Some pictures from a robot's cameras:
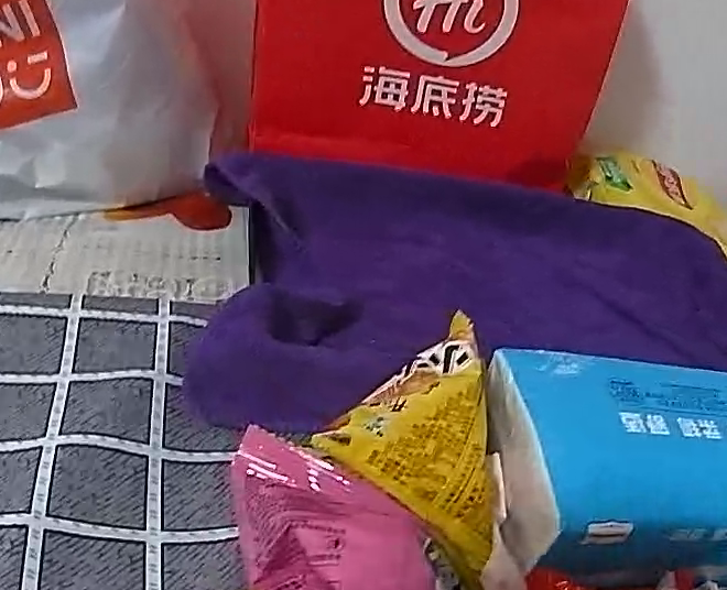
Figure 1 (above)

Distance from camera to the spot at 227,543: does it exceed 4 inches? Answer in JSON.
{"value": true}
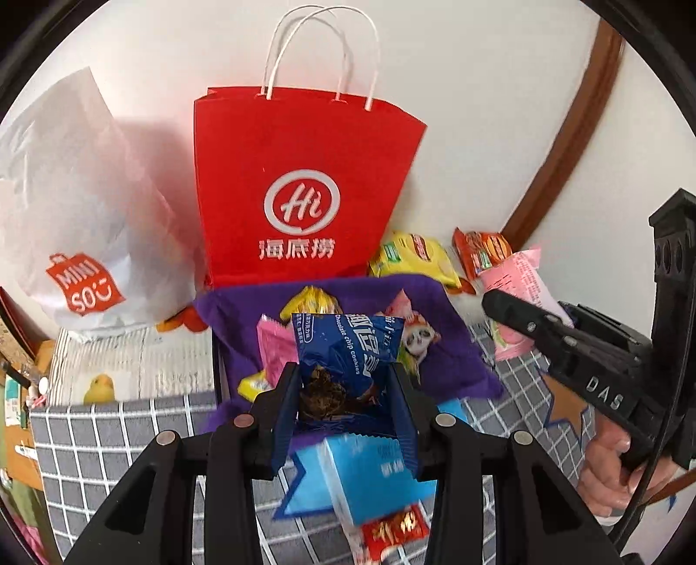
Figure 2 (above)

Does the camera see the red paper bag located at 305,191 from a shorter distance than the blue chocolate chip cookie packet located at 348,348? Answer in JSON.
{"value": false}
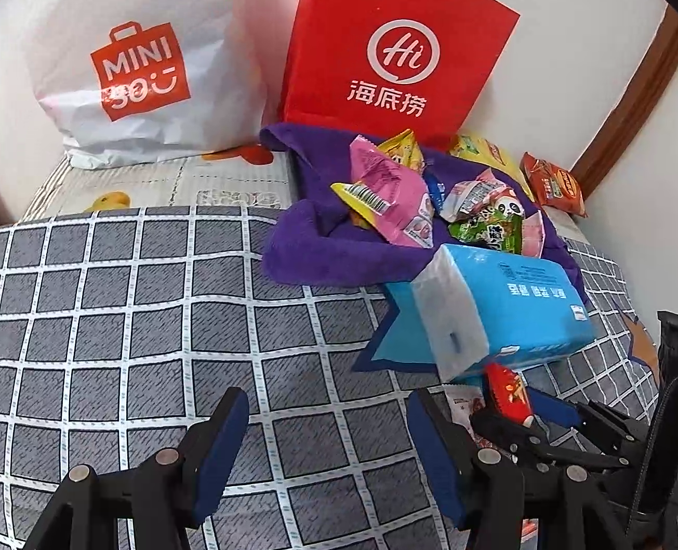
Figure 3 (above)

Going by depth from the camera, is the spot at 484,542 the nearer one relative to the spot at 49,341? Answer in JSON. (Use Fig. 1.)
{"value": true}
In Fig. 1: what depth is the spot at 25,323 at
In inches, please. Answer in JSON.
{"value_in": 11.3}
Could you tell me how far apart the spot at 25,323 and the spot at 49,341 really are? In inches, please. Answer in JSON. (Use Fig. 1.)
{"value_in": 0.6}
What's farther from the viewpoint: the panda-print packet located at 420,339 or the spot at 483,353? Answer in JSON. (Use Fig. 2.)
{"value": "spot at 483,353"}
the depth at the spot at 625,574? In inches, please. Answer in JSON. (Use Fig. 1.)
{"value_in": 8.5}
